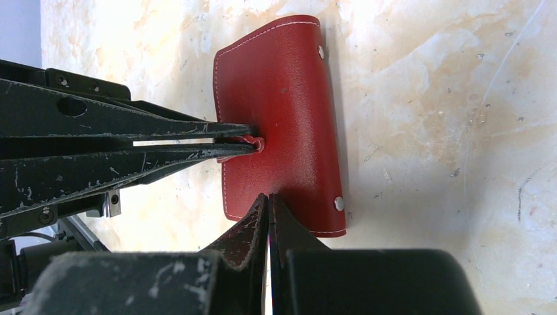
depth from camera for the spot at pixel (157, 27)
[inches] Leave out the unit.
10.0
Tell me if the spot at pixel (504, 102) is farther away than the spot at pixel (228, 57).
No
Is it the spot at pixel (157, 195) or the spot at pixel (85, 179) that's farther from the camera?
spot at pixel (157, 195)
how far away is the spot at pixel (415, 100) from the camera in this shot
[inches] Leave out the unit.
4.7
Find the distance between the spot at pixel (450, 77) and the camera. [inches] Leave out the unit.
4.3
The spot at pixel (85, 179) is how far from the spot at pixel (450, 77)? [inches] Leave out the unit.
5.9
